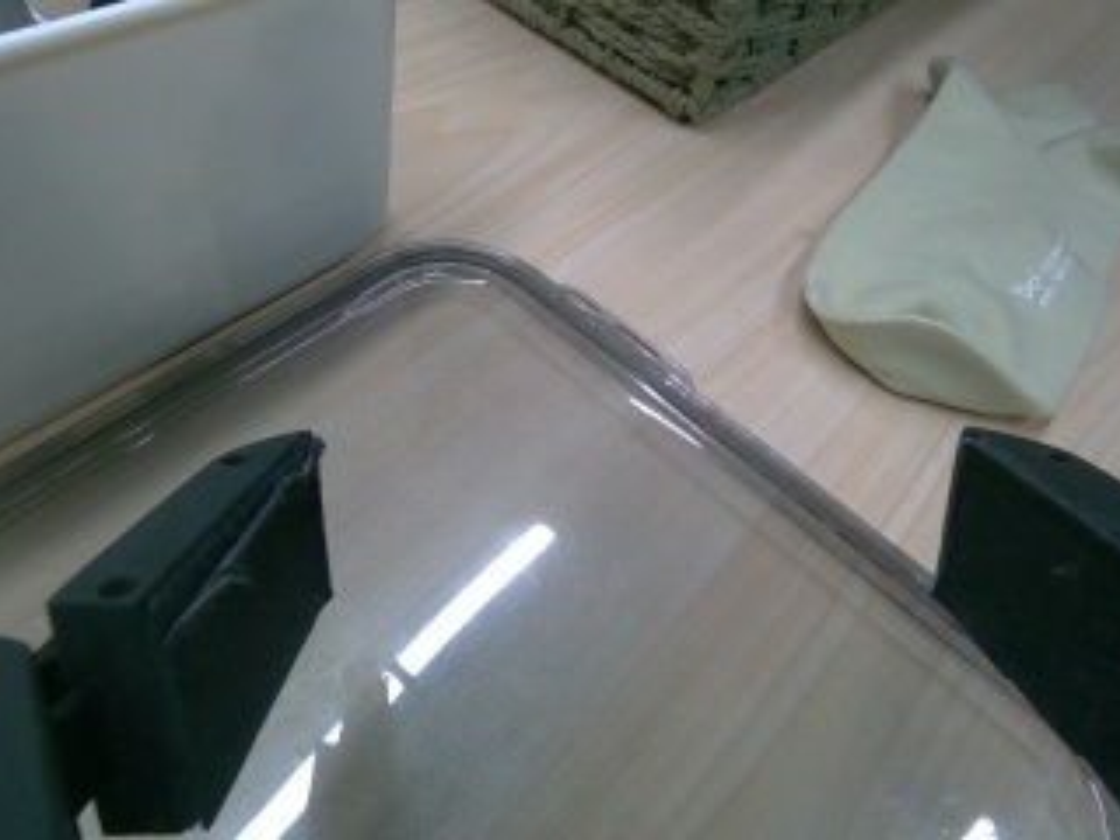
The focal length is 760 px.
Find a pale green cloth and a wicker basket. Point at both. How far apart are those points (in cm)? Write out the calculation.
Pale green cloth: at (960, 271), depth: about 21.6 cm
Wicker basket: at (698, 54), depth: about 22.5 cm
Difference across the image: about 9.9 cm
Depth difference = 22.5 - 21.6 = 0.9 cm
Straight-line distance = sqrt(difference across the image^2 + depth difference^2) = sqrt(9.9^2 + 0.9^2) = 9.9 cm
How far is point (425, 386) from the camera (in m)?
0.170
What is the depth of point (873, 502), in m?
0.171
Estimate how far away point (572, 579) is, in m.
0.149
